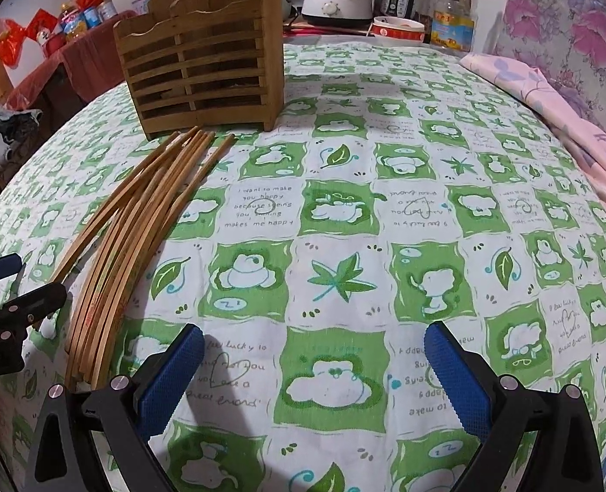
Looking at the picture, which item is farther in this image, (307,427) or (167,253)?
(167,253)

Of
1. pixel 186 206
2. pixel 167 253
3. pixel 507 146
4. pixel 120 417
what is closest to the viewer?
pixel 120 417

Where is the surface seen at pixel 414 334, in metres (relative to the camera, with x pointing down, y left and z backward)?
(0.039, -0.048, -0.104)

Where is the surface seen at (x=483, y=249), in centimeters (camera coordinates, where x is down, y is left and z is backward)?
(0.2, -10.2, -12.7)

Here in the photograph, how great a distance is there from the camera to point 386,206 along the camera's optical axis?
0.149 meters

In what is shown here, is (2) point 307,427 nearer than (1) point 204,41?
Yes

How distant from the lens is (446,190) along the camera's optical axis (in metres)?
0.155

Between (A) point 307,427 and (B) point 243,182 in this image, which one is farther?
(B) point 243,182

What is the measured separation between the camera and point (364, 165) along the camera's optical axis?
6.79 inches

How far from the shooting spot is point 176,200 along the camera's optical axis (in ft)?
0.529

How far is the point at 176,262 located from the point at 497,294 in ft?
0.568

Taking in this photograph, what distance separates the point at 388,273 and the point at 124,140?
30.7cm

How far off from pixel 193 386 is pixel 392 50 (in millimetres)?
579

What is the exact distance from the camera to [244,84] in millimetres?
187

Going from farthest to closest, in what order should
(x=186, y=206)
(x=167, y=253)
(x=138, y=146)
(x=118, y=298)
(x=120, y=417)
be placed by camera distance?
(x=138, y=146), (x=186, y=206), (x=167, y=253), (x=118, y=298), (x=120, y=417)

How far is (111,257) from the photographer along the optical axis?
0.136m

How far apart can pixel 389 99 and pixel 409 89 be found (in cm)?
5.5

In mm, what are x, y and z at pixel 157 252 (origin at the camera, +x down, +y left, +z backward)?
(3, 87, -142)

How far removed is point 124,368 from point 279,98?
243 mm

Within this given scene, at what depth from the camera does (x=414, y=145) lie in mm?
187

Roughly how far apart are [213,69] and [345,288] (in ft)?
0.654

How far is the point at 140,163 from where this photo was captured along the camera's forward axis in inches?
7.34

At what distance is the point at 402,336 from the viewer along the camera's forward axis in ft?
0.343
